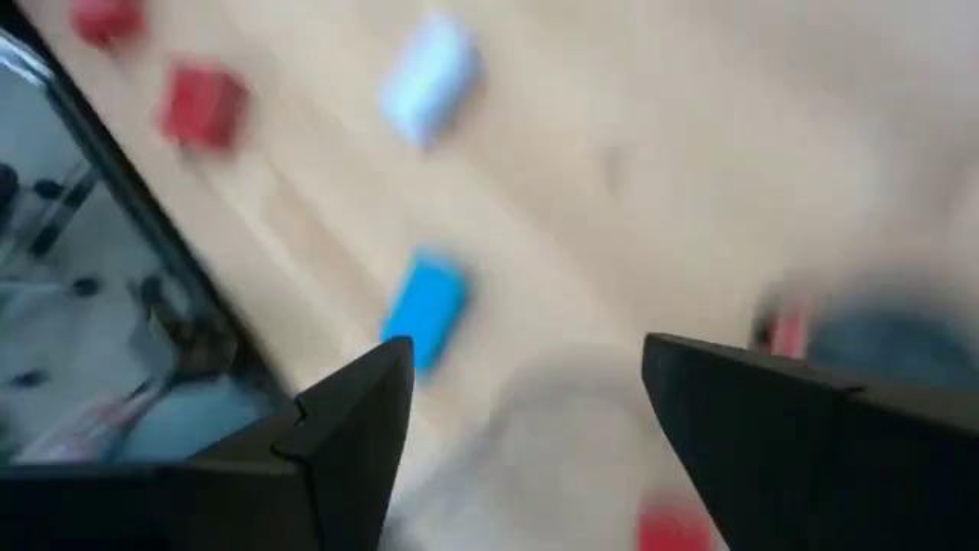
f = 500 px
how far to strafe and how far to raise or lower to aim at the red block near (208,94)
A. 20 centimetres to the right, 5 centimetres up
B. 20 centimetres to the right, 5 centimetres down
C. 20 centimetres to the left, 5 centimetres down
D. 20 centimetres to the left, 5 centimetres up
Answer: D
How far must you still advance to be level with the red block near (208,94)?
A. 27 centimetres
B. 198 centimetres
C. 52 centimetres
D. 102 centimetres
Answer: A
